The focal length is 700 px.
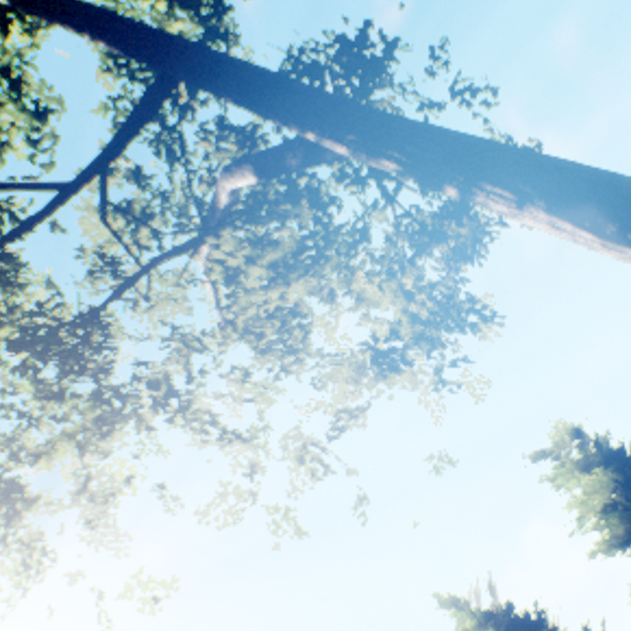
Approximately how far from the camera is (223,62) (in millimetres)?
7486

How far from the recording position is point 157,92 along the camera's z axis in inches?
321

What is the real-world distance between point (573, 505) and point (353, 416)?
809 centimetres

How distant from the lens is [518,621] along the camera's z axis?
1703 cm

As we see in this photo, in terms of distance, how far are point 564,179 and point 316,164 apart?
341 centimetres

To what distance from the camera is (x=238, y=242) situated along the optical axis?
1187 cm

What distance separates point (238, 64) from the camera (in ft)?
24.3

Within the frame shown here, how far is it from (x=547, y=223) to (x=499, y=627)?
1536cm

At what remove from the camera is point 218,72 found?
24.5 ft

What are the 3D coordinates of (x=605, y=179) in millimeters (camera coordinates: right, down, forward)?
(2010, -938, 4556)

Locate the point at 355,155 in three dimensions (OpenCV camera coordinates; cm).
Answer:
(43, -148, 662)

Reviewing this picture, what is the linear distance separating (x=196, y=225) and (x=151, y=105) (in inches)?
268

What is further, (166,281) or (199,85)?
(166,281)

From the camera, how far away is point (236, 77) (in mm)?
7340

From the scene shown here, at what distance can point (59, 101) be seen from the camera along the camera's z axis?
40.9ft

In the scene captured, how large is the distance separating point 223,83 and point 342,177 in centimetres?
283

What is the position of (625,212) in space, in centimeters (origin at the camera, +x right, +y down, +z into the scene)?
(204, -68, 431)

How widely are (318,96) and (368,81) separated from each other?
9.11 feet

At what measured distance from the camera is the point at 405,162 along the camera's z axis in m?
5.97
